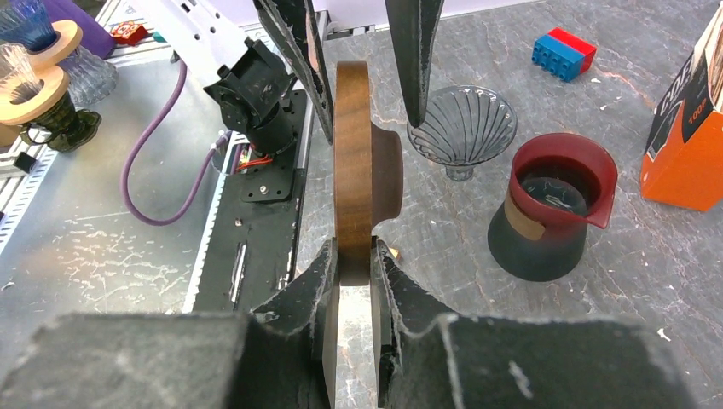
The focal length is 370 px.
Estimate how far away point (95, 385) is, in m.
0.030
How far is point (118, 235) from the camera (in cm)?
51.0
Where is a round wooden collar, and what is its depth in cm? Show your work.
Pixel: (66, 27)
Edges: (33, 66), (76, 24)
Size in the image = √((76 − 33)² + (66 − 24)²) = 60 px
Real size ≈ 10.1 cm
Depth = focal length × real size / size in the image = 370 × 10.1 / 60 = 62.3 cm
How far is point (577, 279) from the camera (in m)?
0.356
